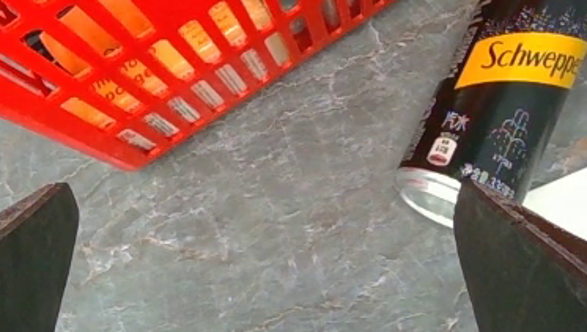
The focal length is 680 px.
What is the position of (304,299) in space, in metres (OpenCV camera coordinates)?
(0.005, 0.066, 0.343)

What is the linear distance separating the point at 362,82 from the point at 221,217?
107 mm

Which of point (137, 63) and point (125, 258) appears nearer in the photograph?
point (137, 63)

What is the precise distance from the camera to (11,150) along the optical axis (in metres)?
0.408

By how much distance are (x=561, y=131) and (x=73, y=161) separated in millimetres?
270

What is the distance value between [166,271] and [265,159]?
8.0 centimetres

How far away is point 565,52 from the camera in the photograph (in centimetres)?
30.7

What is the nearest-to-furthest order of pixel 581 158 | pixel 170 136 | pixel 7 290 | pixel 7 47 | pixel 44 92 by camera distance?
pixel 7 290
pixel 7 47
pixel 44 92
pixel 581 158
pixel 170 136

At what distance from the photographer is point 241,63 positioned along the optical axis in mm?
335

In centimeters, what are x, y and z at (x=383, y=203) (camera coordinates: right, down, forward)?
(4.6, 1.9, 35.1)

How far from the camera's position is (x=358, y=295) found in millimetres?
338

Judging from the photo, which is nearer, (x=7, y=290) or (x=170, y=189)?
(x=7, y=290)

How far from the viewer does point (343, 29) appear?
36.7 centimetres

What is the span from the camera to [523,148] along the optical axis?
298mm

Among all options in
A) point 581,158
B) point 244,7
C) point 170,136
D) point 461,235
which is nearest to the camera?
point 461,235

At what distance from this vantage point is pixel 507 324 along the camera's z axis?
0.121 meters

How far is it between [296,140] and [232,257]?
7.2cm

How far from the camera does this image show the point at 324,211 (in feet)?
1.168

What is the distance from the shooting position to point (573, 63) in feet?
1.027

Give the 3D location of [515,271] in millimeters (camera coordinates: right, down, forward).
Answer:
(37, 18, 116)

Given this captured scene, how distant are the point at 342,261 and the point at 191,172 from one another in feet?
0.323

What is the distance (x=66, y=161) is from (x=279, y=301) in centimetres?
15.4
